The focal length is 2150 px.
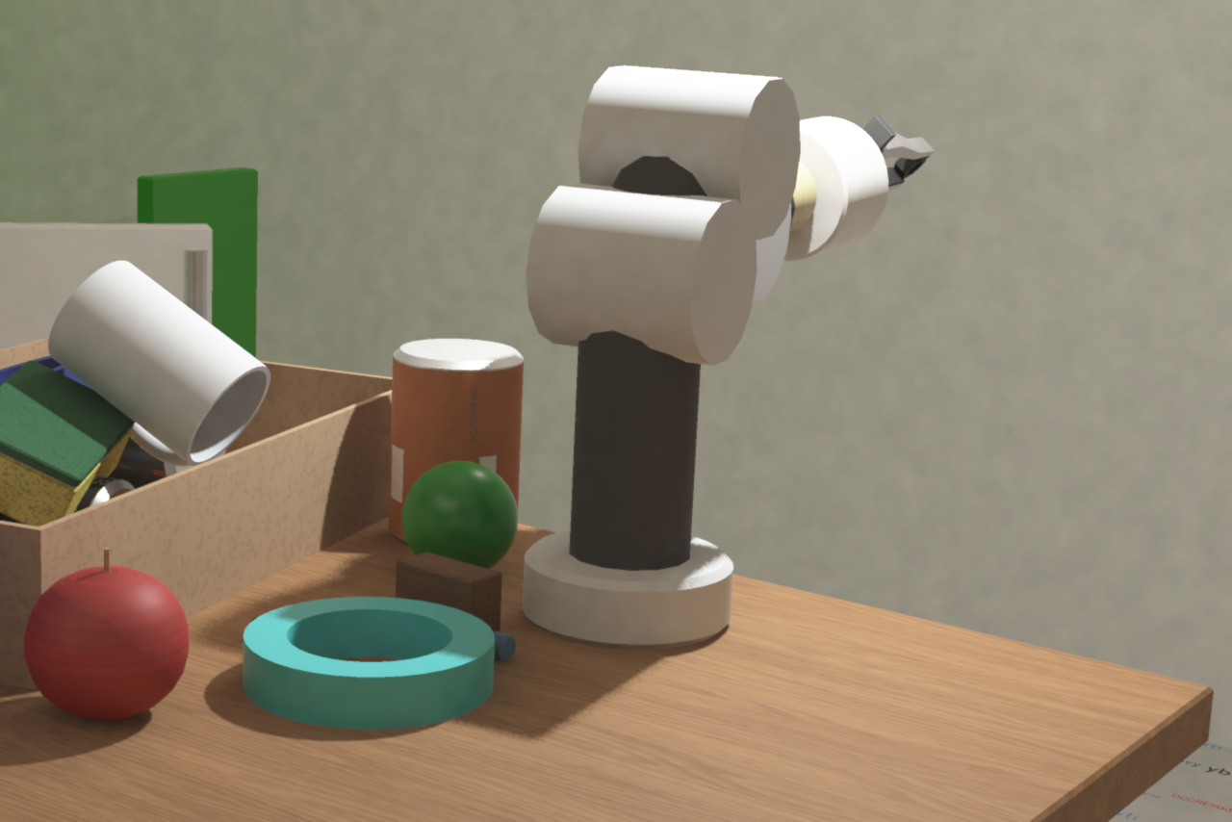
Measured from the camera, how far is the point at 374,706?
936mm

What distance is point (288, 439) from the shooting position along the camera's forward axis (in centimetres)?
115.0

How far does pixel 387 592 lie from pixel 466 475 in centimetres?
7.4

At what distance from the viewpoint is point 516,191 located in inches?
153.34

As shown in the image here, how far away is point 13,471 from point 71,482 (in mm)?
29

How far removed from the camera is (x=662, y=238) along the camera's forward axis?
102.5 cm

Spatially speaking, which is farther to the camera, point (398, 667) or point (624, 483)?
point (624, 483)

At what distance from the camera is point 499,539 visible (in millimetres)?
1141

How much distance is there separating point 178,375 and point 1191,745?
53.8 centimetres

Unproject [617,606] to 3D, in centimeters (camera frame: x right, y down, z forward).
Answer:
(0.1, 9.6, 105.1)

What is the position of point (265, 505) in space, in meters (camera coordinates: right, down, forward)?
(-0.185, 0.050, 1.135)

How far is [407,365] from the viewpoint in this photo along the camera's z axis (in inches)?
46.94

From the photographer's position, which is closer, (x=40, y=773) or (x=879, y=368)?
(x=40, y=773)

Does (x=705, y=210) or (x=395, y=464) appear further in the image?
(x=395, y=464)

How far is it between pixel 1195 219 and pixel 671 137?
242.2cm

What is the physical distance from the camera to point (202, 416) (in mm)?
1103

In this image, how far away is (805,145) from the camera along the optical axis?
4.084 feet

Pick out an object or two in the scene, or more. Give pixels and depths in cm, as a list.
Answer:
- mug (158, 365): 111.0 cm
- ball (460, 514): 113.0 cm
